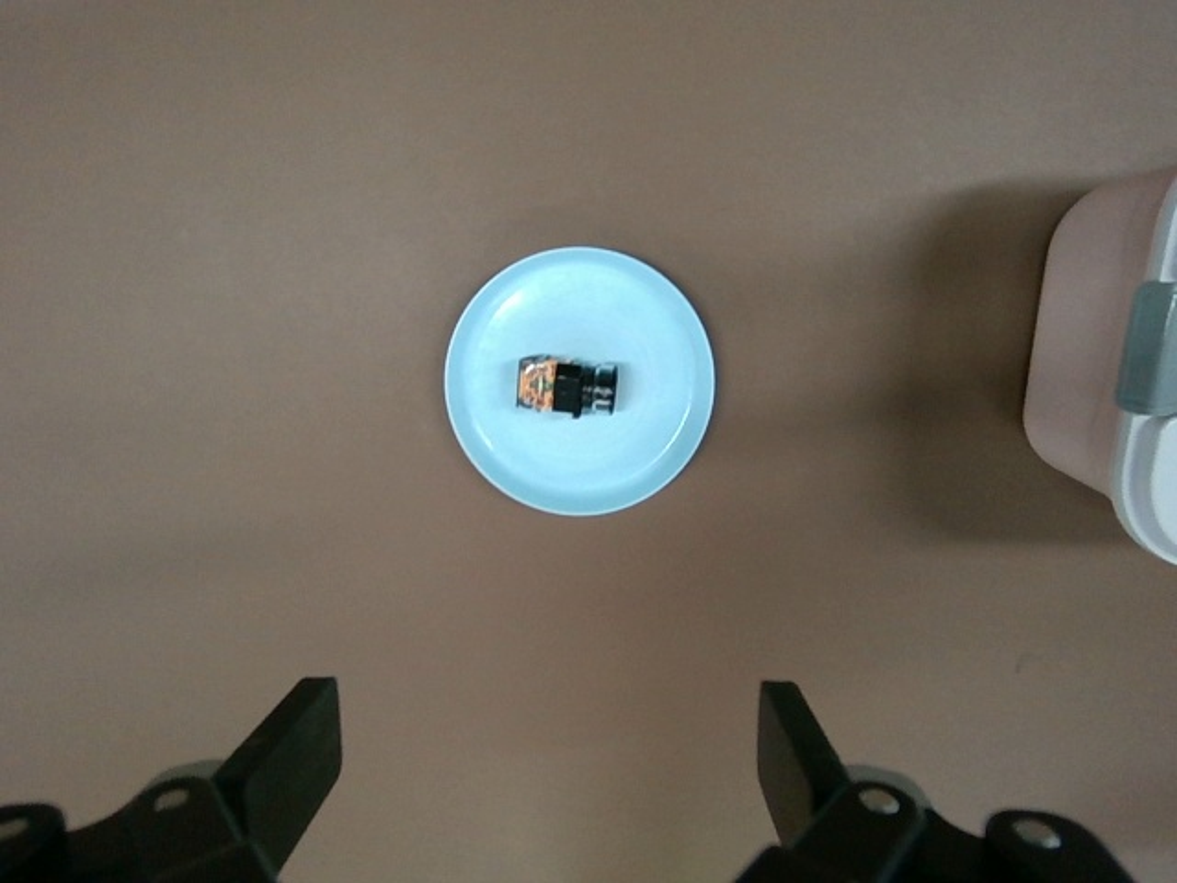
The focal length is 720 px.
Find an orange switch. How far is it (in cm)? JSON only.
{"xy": [567, 387], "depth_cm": 47.4}
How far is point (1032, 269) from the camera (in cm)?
48.6
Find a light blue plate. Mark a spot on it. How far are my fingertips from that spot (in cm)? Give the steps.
Where the fingertips would meet: at (549, 719), depth ≈ 16.4 cm
Light blue plate: at (607, 471), depth ≈ 51.8 cm
Ahead = object depth - fingertip depth = 51.8 - 16.4 = 35.4 cm
Right of the fingertips ≈ 2.0 cm
Down from the fingertips ≈ -4.6 cm
Distance = √(ahead² + right² + down²) = √(35.4² + 2.0² + (-4.6)²) = 35.8 cm
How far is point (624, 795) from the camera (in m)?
0.591
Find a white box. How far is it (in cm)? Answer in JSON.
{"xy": [1124, 370], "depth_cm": 35.8}
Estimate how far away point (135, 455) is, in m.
0.524
